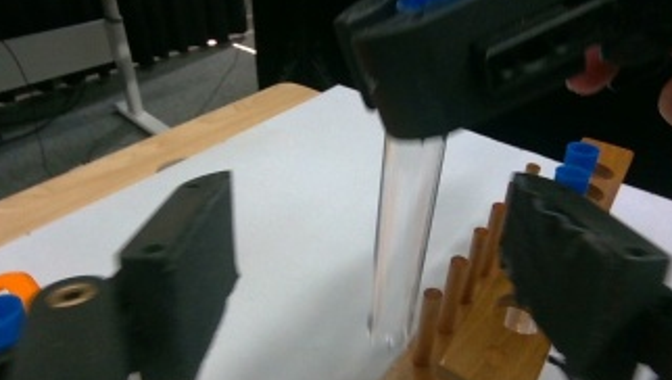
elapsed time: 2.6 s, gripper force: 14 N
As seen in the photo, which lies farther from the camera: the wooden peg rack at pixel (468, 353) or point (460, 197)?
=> point (460, 197)
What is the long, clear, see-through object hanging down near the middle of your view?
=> It is a clear test tube.
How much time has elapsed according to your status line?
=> The elapsed time is 2.6 s.
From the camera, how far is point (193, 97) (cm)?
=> approximately 198.5 centimetres
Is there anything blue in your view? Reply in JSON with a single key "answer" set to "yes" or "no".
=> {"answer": "yes"}
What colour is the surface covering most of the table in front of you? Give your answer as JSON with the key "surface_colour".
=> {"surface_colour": "white"}
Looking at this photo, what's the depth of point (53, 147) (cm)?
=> approximately 160.6 centimetres
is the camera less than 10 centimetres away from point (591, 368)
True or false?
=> true
